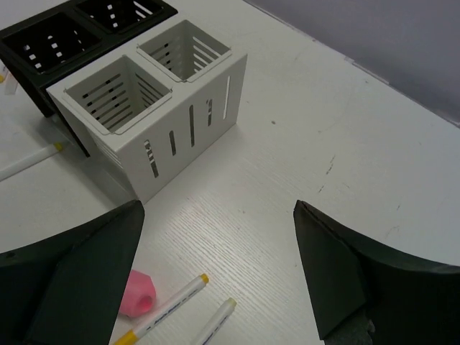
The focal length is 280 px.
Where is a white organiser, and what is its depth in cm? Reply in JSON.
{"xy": [171, 93], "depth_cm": 28.3}
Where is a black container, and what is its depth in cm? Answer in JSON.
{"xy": [44, 48], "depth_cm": 34.1}
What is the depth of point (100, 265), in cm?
10.2
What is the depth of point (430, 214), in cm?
38.6
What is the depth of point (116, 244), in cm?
11.5
